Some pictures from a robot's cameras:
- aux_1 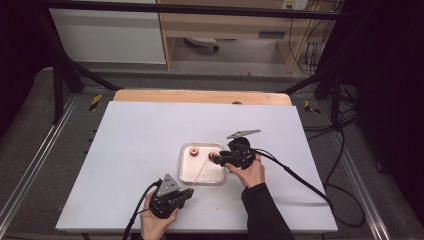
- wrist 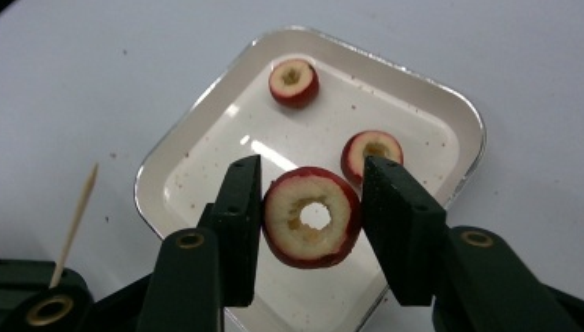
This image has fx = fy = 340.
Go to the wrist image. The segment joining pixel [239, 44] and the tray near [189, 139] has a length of 8.4 cm.
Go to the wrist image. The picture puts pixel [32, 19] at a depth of 35.2 cm.
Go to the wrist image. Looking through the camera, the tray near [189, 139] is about 21.6 cm away.
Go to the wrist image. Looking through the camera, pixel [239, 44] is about 25.0 cm away.
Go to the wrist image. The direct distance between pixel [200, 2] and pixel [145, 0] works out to 6.4 cm.
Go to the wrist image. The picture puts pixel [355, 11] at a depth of 23.3 cm.
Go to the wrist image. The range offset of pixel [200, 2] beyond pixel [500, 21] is 8.4 cm.
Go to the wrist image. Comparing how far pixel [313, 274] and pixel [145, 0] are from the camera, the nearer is pixel [313, 274].
